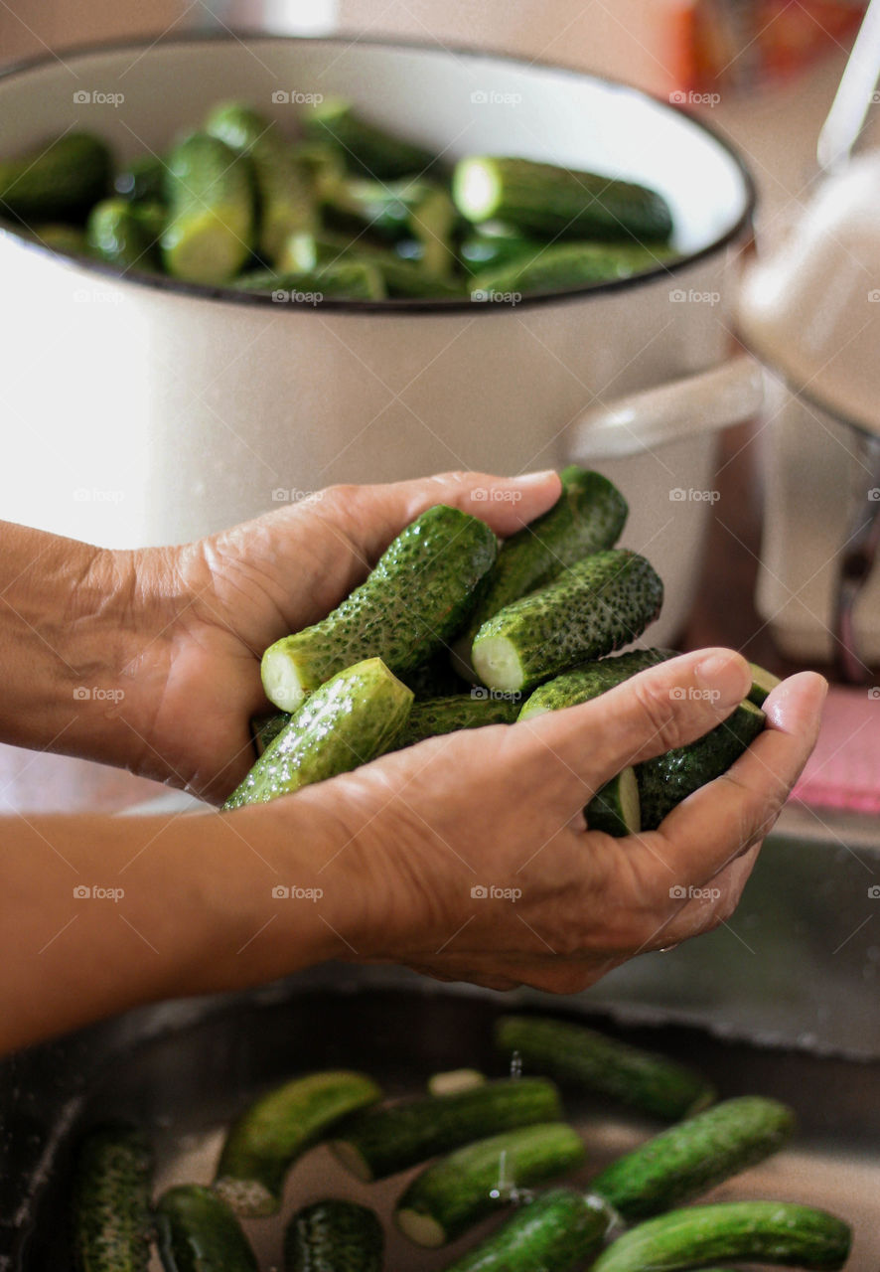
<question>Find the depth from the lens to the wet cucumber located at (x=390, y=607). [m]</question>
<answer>Around 0.671 m</answer>
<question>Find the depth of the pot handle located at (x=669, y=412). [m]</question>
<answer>Around 0.753 m</answer>
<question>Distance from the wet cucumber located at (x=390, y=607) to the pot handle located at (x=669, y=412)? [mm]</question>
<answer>Around 153 mm</answer>
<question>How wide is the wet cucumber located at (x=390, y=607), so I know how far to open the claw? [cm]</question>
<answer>Around 3.5 cm</answer>
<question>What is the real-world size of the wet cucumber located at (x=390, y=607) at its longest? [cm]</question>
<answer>Around 9.6 cm</answer>
